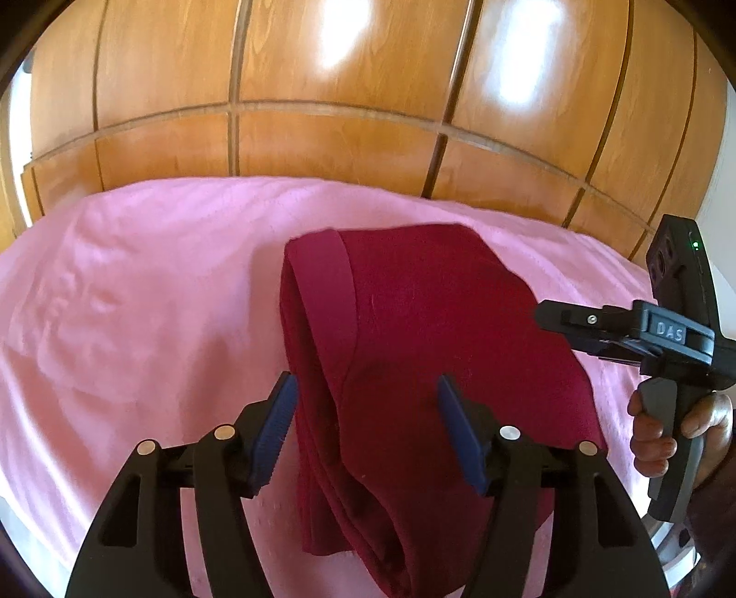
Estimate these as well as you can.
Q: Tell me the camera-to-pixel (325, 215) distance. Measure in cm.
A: Approx. 34.2 centimetres.
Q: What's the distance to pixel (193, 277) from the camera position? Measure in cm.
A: Approx. 23.5 centimetres.
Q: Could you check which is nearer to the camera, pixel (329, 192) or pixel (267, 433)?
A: Pixel (267, 433).
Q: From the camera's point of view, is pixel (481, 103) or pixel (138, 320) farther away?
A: Pixel (481, 103).
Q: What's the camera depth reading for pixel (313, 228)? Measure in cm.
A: Approx. 31.6 centimetres.
